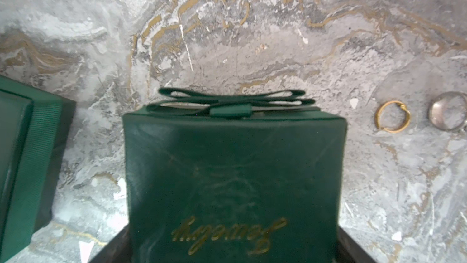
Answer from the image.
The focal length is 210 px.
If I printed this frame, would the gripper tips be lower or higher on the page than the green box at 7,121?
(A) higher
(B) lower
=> (B) lower
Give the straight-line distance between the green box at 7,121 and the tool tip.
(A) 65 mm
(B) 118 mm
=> (B) 118 mm
